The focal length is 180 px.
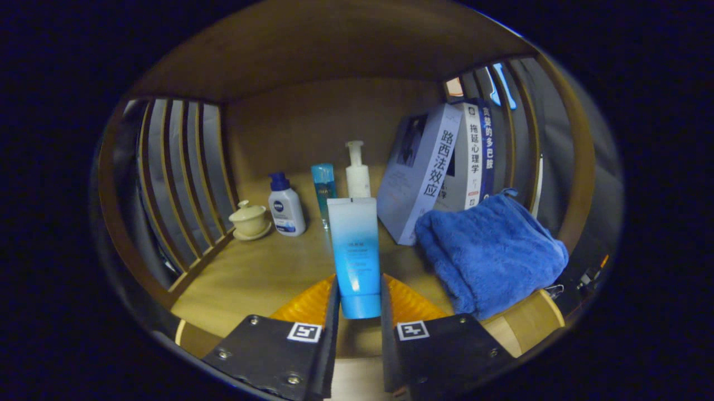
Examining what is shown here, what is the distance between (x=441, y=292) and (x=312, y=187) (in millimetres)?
328

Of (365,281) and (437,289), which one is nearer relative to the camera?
(365,281)

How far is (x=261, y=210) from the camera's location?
0.318m

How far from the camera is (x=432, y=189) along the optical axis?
9.46 inches

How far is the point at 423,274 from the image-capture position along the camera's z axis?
20.0 centimetres

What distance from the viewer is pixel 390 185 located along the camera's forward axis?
0.342 meters

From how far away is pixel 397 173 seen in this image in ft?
1.044

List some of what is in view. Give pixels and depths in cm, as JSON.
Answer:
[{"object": "folded blue towel", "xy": [490, 253], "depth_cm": 13.4}, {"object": "white bottle", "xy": [286, 211], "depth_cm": 30.6}, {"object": "upright blue tube", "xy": [355, 253], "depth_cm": 13.0}, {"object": "wooden countertop", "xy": [262, 273], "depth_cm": 21.8}, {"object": "lidded cup", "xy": [249, 220], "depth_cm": 29.5}, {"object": "slim blue bottle", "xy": [323, 186], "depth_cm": 31.0}]

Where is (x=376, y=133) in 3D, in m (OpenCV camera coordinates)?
(0.034, -0.178, 0.353)

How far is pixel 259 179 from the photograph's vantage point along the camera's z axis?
36.2 cm

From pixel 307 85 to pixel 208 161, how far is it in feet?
0.935

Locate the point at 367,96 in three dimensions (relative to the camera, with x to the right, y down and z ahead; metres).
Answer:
(0.015, -0.269, 0.318)

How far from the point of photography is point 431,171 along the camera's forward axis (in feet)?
0.757

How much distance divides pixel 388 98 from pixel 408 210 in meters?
0.282

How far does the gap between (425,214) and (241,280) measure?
0.918 ft

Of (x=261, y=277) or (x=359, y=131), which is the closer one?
(x=261, y=277)

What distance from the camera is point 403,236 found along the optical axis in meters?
0.261

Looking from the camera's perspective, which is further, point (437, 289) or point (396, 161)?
point (396, 161)
